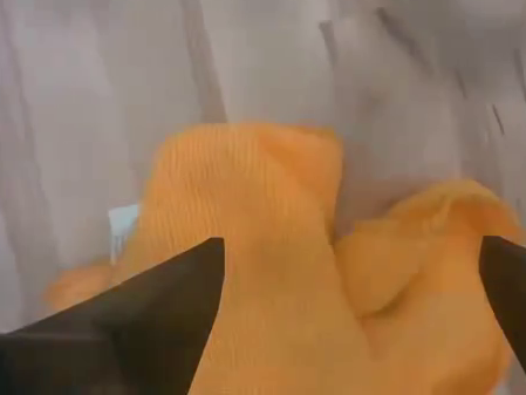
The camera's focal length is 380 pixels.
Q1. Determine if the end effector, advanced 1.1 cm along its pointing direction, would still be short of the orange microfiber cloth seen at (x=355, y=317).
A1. yep

